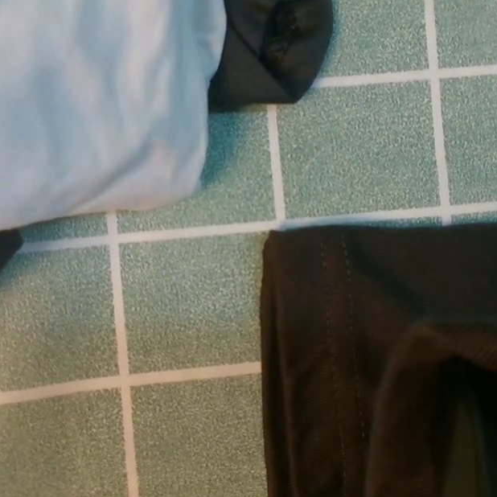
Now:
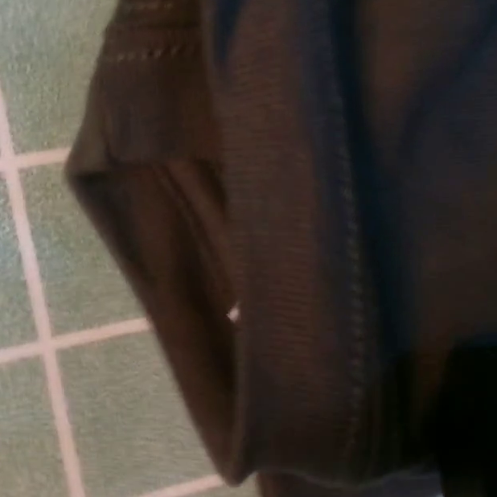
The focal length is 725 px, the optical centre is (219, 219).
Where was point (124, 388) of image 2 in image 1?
out of view
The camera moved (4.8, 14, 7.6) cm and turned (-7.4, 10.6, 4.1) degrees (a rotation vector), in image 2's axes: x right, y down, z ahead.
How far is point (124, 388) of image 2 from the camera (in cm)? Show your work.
Match in image 1: out of view, so can't triangulate
Depth by eye ~ 15.9 cm
